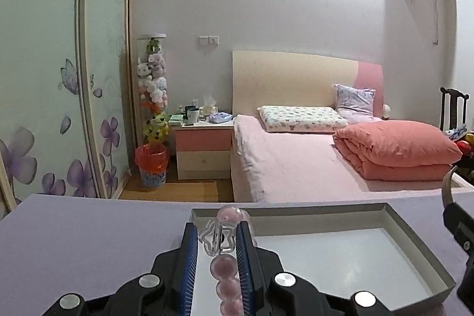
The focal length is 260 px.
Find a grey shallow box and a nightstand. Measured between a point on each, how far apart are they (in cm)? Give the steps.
Grey shallow box: at (348, 250), depth ≈ 32.3 cm
Nightstand: at (204, 144), depth ≈ 200.9 cm
Offset across the image ≈ 39.2 cm
Depth offset = 200.9 - 32.3 = 168.6 cm
Straight-line distance = √(offset across the image² + depth offset²) = √(39.2² + 168.6²) = 173.1 cm
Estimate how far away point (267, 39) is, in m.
2.019
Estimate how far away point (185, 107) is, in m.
2.141
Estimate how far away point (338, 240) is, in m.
0.344
